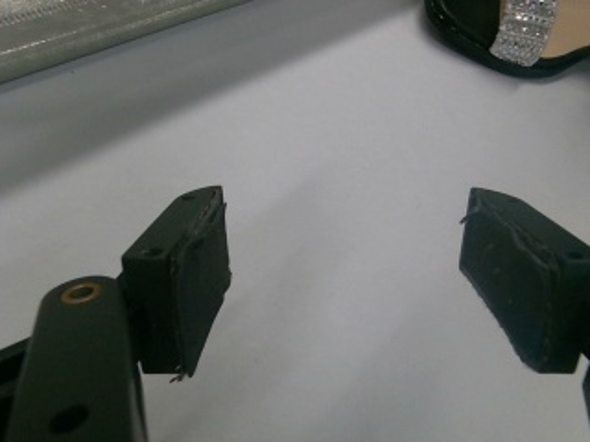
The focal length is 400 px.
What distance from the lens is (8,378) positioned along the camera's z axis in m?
0.066

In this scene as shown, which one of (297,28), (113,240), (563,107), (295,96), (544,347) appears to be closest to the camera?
(544,347)

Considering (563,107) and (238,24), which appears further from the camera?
(563,107)

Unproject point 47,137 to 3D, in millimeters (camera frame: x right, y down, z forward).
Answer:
(-98, -33, 164)

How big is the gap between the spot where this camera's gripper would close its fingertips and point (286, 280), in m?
0.063

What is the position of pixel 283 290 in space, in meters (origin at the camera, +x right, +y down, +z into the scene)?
(-0.005, 0.027, 0.159)

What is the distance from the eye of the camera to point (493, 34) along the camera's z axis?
9.64 inches

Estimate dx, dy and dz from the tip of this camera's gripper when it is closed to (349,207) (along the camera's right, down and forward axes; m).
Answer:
(0.013, -0.002, 0.076)

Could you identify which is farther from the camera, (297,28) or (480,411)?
(297,28)

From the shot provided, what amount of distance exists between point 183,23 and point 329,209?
0.122m

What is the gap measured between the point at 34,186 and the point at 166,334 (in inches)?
4.43

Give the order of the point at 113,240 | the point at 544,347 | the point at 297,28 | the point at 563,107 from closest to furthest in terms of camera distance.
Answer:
the point at 544,347, the point at 113,240, the point at 297,28, the point at 563,107

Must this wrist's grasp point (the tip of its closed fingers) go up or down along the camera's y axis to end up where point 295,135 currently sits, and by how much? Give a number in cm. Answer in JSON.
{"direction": "up", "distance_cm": 3.7}

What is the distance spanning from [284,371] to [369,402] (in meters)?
0.034

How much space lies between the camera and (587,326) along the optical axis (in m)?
0.070

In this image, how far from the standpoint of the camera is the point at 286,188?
17.9 cm

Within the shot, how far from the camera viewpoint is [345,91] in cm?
21.3

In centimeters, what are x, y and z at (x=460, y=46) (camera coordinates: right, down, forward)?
(10.6, -11.2, 24.9)

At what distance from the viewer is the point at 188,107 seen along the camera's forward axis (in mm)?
185

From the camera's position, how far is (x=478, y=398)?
15.8 cm

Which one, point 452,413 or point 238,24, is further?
point 238,24

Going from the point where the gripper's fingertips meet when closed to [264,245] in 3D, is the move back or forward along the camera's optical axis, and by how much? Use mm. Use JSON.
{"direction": "forward", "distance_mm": 58}

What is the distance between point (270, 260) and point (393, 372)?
0.217ft

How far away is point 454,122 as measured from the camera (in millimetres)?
223

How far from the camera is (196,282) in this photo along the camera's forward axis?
83 mm

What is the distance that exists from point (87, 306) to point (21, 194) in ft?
0.352
